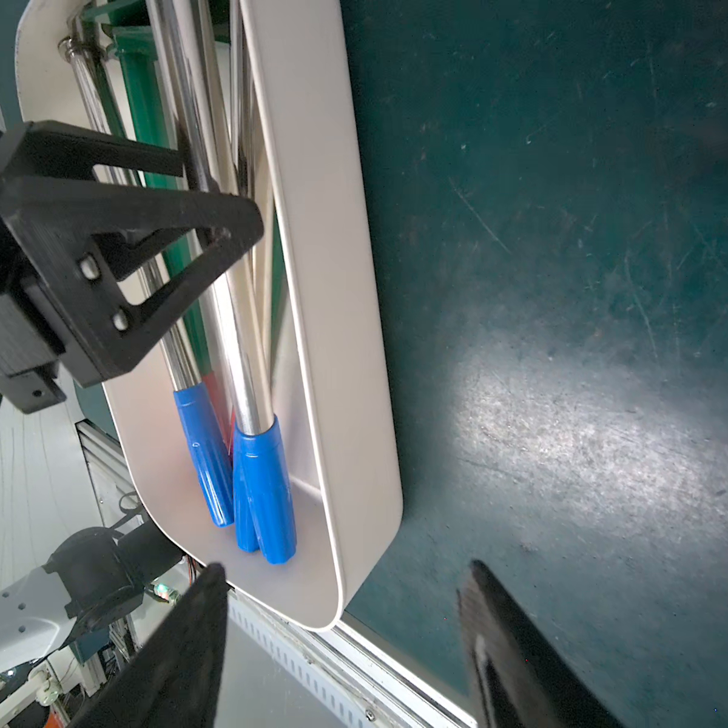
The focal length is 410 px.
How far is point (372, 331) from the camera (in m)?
0.224
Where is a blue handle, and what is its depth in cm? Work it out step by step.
Position in the image: (197, 415)
Edge pixels: (188, 389), (231, 523)
Size in pixels = √((231 - 188)² + (523 - 389)²) = 141 px
Physical size ≈ 11.0 cm
Depth = focal length × physical size / size in pixels = 410 × 11.0 / 141 = 32.0 cm
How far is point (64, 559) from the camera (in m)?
0.411
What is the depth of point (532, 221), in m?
0.182
